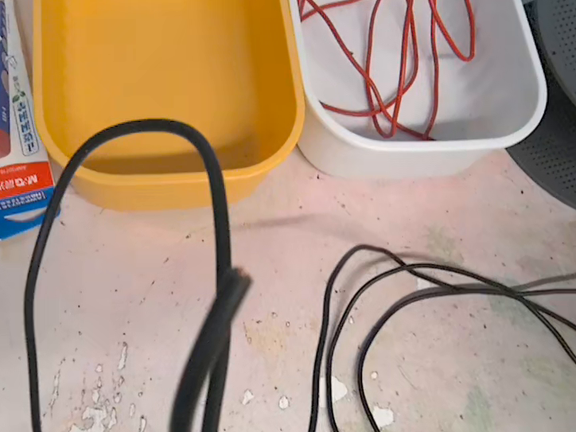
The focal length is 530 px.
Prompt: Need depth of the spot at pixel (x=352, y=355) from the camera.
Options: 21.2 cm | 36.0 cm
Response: 36.0 cm

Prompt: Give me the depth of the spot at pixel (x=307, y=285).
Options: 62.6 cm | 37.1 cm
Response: 37.1 cm

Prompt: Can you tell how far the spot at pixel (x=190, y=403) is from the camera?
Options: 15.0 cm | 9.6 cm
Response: 9.6 cm

